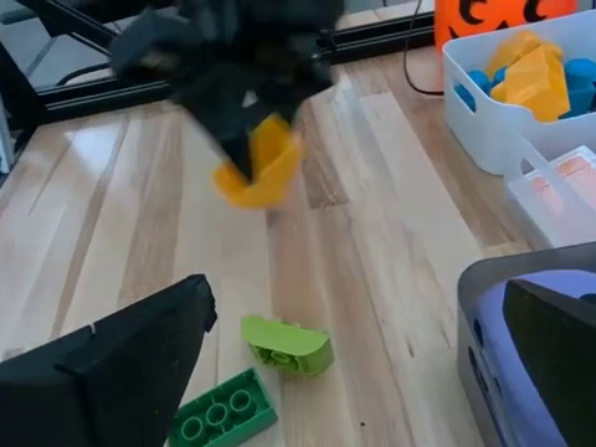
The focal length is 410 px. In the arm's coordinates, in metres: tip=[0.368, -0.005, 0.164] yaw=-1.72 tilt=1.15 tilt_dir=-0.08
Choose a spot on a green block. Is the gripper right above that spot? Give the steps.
Green block: at (291, 348)
Where the gripper would land: below the image
Gap right in the image ≈ -0.050 m
Gap up in the image ≈ 0.066 m
Image right, in the arm's axes = (cos(yaw), sin(yaw)) = (cos(-1.72), sin(-1.72)) = (-0.149, -0.989)
Image up, in the arm's axes = (-sin(yaw), cos(yaw)) = (0.989, -0.149)
Move = gap right × image right + gap up × image up = -0.050 × (-0.149, -0.989) + 0.066 × (0.989, -0.149) = (0.073, 0.040) m
Target = tip + move = (0.368, -0.005) + (0.073, 0.040) = (0.441, 0.035) m
Distance to move = √(0.073² + 0.040²) = 0.083 m
Lined up (within 0.02 m)? 0.083 ≥ 0.02, so no
